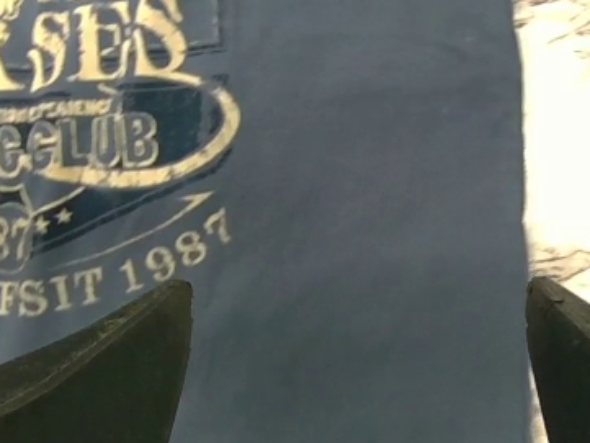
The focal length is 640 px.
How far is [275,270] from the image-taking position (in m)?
0.297

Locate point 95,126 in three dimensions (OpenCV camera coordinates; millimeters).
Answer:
(-95, -46, 324)

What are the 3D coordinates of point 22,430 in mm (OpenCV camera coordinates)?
(-34, 26, 85)

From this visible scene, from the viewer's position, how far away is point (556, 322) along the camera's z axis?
117 mm

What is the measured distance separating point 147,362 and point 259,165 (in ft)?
0.595

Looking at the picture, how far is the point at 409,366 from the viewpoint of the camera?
0.909 ft

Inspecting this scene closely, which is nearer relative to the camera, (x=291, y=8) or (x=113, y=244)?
(x=291, y=8)

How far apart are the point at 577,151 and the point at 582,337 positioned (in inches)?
7.04

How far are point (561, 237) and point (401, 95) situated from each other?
9.2cm

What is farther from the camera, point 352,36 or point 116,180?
point 116,180

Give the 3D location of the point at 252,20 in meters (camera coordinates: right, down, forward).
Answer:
(-0.019, -0.092, 0.298)

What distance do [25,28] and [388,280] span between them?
22.0 centimetres

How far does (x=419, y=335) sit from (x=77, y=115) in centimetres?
19.4

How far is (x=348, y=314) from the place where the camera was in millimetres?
286

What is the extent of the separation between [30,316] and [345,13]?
0.212 m

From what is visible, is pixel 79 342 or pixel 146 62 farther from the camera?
pixel 146 62

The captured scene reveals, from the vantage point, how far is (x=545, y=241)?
262 millimetres

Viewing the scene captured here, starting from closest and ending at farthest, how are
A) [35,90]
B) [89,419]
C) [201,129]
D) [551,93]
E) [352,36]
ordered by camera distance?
[89,419]
[551,93]
[352,36]
[201,129]
[35,90]

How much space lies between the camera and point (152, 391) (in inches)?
5.05

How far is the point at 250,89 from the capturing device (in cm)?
29.9

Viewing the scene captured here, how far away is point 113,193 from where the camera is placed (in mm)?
322

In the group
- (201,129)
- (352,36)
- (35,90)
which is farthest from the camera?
(35,90)

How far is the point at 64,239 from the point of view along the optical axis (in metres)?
0.330
